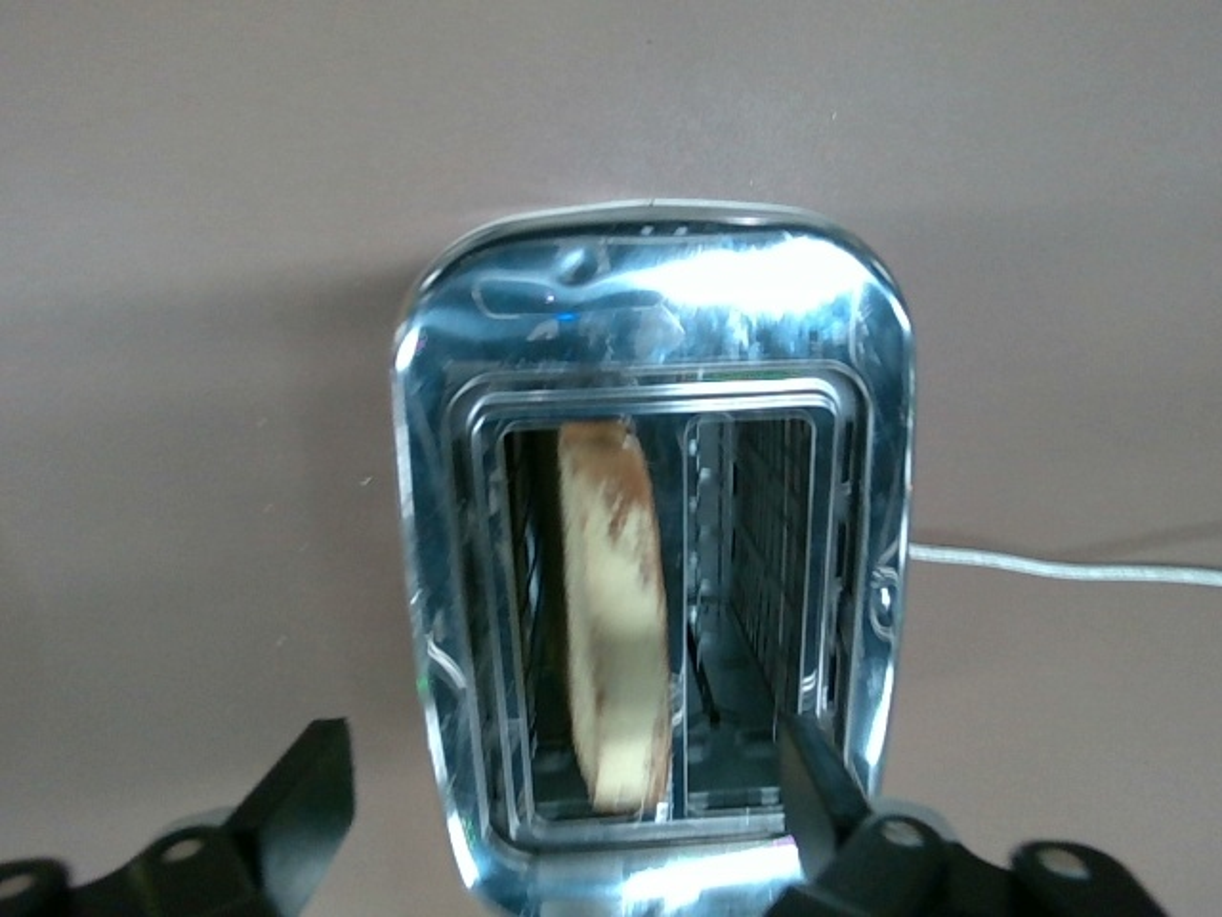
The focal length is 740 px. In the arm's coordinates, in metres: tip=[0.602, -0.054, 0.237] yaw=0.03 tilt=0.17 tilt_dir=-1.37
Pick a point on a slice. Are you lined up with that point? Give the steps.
Slice: pixel (615, 612)
Spot straight below the gripper: (570, 643)
Gap right in the picture: about 0.012 m
Gap up in the picture: about 0.012 m
Picture right, in the arm's axes = (cos(yaw), sin(yaw)) = (cos(0.03), sin(0.03)) = (1.000, 0.030)
Picture up, in the arm's axes = (-sin(yaw), cos(yaw)) = (-0.030, 1.000)
Move = gap right * picture right + gap up * picture up = 0.012 * (1.000, 0.030) + 0.012 * (-0.030, 1.000) = (0.012, 0.012) m
Goal = tip + move = (0.602, -0.054) + (0.012, 0.012) = (0.614, -0.042) m
Length of the move = sqrt(0.012^2 + 0.012^2) = 0.017 m
Lined up (within 0.02 m)? 0.017 < 0.02, so yes
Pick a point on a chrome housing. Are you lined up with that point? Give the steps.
Chrome housing: pixel (653, 341)
Spot straight below the gripper: (570, 643)
Gap right in the picture: about 0.024 m
Gap up in the picture: about 0.078 m
Picture right, in the arm's axes = (cos(yaw), sin(yaw)) = (cos(0.03), sin(0.03)) = (1.000, 0.030)
Picture up, in the arm's axes = (-sin(yaw), cos(yaw)) = (-0.030, 1.000)
Move = gap right * picture right + gap up * picture up = 0.024 * (1.000, 0.030) + 0.078 * (-0.030, 1.000) = (0.022, 0.079) m
Goal = tip + move = (0.602, -0.054) + (0.022, 0.079) = (0.624, 0.025) m
Length of the move = sqrt(0.022^2 + 0.079^2) = 0.082 m
Lined up (within 0.02 m)? 0.082 >= 0.02, so no
